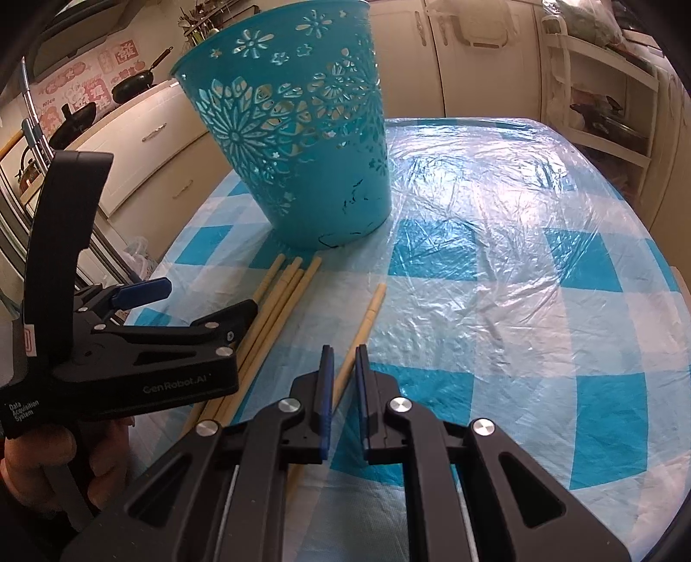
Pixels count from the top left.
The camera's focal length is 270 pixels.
In terms of distance to the camera, between the point at (383,82) and the point at (487,260) the larger belongs to the point at (383,82).
As the crow flies, the point at (275,200) to the point at (202,91) is 84mm.
The distance from the camera to the point at (202,91) comes out to 93mm.
The depth of the point at (162,151) is 835mm.
From the look of it, the point at (275,200) is 157mm from the camera.
